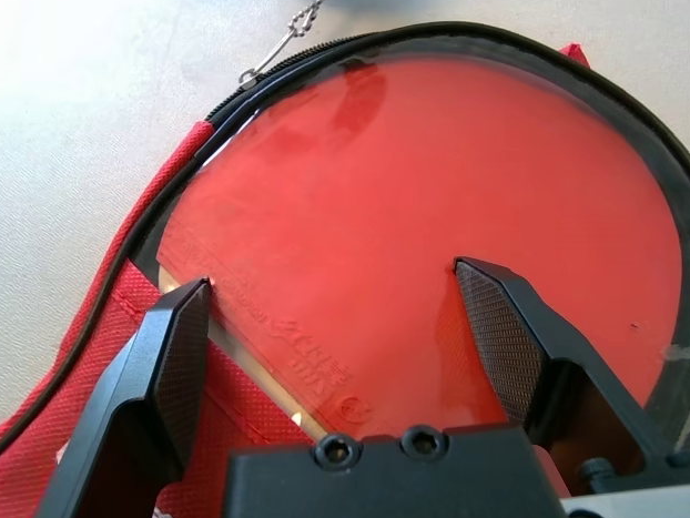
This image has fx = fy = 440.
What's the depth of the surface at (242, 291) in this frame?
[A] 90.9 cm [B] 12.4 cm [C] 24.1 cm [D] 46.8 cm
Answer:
[B] 12.4 cm
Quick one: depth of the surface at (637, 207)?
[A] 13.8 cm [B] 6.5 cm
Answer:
[A] 13.8 cm
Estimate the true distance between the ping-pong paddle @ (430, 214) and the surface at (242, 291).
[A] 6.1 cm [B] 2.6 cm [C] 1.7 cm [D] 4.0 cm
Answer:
[A] 6.1 cm
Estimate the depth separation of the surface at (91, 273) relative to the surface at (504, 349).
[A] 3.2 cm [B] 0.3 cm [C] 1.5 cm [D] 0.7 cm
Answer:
[A] 3.2 cm
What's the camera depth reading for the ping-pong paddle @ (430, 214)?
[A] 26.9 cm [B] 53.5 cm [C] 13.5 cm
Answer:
[C] 13.5 cm
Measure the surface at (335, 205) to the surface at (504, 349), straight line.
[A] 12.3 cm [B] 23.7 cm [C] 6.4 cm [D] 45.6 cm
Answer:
[C] 6.4 cm
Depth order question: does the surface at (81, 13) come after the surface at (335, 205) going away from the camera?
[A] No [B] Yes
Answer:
[B] Yes
